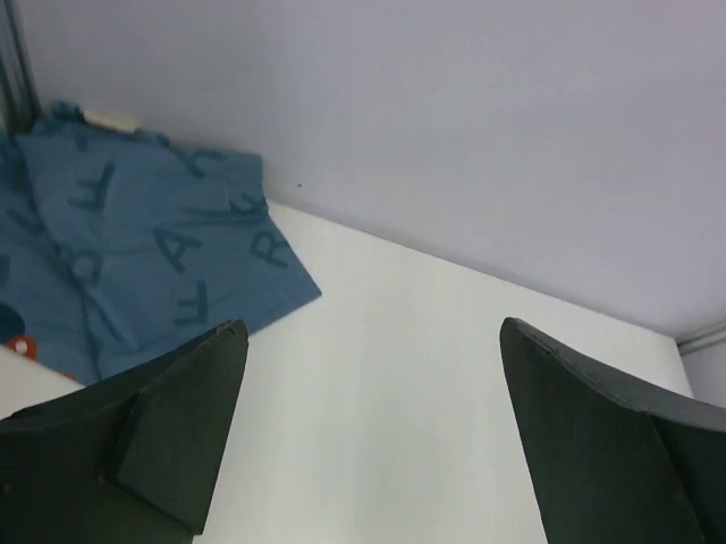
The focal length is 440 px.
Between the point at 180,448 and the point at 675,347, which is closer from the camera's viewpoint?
the point at 180,448

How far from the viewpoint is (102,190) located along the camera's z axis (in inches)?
19.77

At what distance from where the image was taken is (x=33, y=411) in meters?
0.076

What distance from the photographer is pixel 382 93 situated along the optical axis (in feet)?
1.608

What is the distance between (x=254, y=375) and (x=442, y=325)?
289 mm

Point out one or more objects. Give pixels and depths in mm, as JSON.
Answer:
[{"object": "blue cloth mat", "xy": [148, 249], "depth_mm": 521}, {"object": "white matte table", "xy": [397, 397], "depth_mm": 571}]

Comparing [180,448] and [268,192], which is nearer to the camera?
[180,448]

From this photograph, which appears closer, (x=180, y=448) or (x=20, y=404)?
(x=180, y=448)

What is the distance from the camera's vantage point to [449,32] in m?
0.427

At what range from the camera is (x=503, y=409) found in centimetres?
63.3

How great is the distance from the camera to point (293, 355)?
54.1 cm

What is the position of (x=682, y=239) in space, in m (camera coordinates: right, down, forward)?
(0.469, -0.050, 0.656)

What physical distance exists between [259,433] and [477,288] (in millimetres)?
418

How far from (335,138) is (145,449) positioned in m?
0.506

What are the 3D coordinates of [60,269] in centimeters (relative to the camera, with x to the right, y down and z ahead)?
(-33.1, -0.4, 47.1)

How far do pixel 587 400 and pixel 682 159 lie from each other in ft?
1.909

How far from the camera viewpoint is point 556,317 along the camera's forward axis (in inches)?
30.78

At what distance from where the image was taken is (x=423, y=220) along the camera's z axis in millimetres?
663
